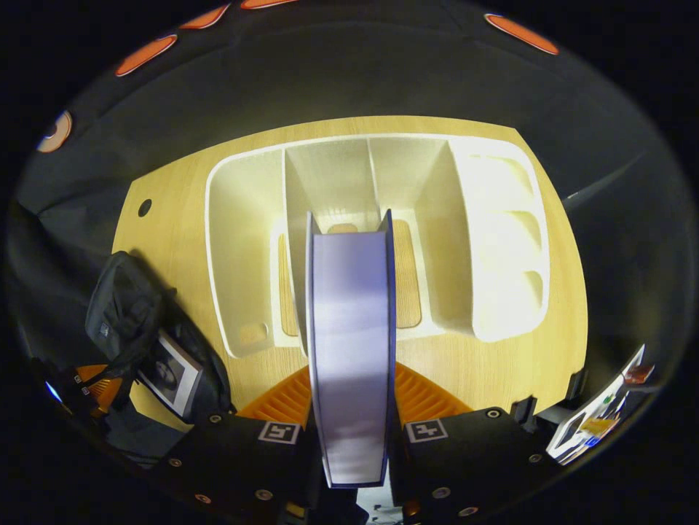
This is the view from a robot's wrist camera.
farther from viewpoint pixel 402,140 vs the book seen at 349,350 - pixel 402,140
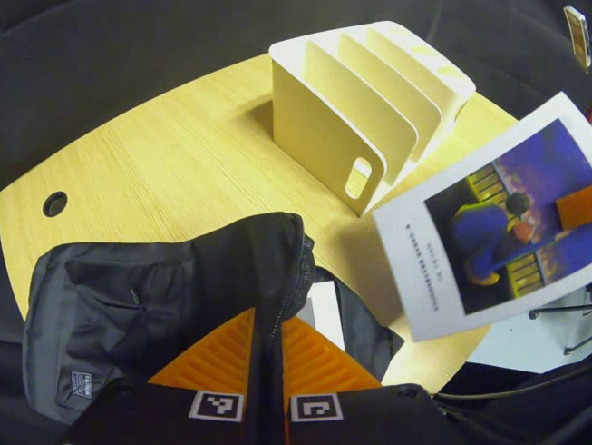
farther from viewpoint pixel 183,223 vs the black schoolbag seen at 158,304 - pixel 183,223
